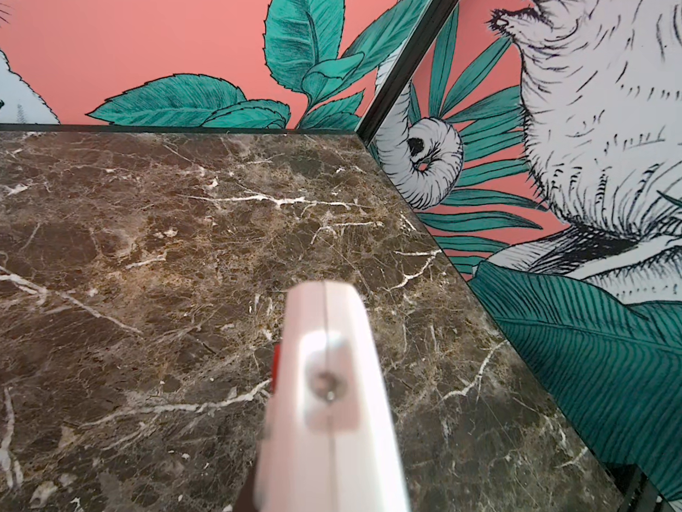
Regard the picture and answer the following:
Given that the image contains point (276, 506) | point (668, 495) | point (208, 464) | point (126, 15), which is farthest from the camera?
point (668, 495)

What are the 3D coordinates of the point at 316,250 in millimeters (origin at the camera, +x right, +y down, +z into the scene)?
(-37, -8, 536)

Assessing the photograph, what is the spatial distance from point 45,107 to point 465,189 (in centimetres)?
67.6

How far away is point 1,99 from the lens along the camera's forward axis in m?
0.410

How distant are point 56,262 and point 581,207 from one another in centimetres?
69.6

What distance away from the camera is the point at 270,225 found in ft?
1.705

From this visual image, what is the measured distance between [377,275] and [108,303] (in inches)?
14.15

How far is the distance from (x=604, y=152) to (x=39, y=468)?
28.77 inches

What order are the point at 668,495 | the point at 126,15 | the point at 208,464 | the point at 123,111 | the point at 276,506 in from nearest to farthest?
the point at 276,506 → the point at 208,464 → the point at 126,15 → the point at 123,111 → the point at 668,495

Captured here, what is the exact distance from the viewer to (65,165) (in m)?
0.413

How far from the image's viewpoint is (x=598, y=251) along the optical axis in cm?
58.4

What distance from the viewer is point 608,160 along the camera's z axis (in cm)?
55.4

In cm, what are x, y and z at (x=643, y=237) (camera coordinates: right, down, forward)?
(41.6, -2.5, 54.2)

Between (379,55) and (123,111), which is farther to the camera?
(379,55)

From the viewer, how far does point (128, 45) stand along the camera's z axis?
1.484 feet

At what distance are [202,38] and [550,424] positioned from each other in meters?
0.718

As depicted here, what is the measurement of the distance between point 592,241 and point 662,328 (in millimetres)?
138

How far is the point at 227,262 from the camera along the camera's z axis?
44.8cm

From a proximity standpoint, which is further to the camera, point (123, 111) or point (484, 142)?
point (484, 142)

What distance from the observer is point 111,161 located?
44.7 cm

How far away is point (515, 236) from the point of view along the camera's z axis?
0.668m

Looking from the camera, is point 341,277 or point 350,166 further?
point 350,166

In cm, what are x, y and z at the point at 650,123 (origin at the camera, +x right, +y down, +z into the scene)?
(40.6, -16.4, 51.5)
